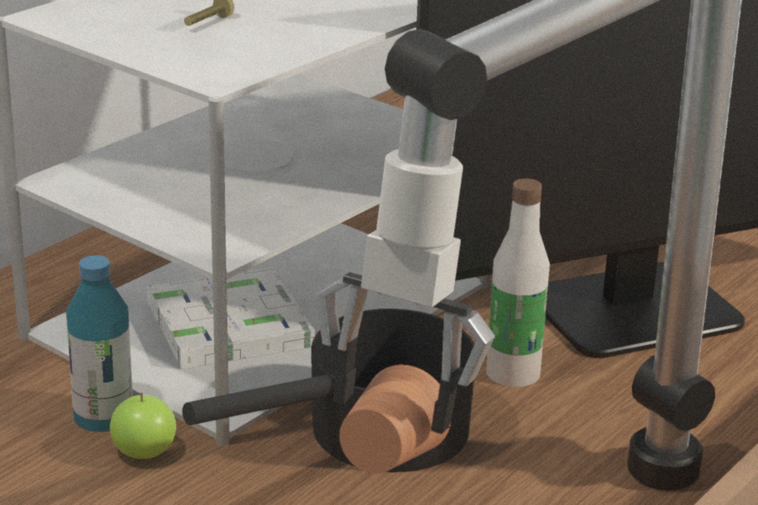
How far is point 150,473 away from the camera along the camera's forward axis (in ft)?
5.375

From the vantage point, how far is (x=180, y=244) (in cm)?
165.9

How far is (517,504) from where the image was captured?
1608mm

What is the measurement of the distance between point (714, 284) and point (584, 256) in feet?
0.745

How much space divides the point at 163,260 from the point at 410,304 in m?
0.324

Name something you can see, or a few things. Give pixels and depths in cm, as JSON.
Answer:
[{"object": "bottle", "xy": [98, 347], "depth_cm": 165.3}, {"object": "cup", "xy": [392, 420], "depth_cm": 134.9}]

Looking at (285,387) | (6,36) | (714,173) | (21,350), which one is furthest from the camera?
(6,36)

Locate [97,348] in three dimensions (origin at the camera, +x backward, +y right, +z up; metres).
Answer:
(-1.654, -0.284, -0.097)

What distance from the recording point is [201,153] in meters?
1.858

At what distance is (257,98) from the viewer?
200.8 centimetres

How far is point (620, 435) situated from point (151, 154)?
0.607 m

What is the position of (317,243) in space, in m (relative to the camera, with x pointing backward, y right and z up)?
(-2.076, -0.077, 0.011)

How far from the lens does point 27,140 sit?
205.7 centimetres

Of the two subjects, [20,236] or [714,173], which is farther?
[20,236]

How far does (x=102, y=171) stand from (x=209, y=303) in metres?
0.200

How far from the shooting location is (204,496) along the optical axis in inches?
63.22

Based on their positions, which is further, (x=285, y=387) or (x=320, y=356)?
(x=320, y=356)

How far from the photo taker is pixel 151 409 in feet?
5.365
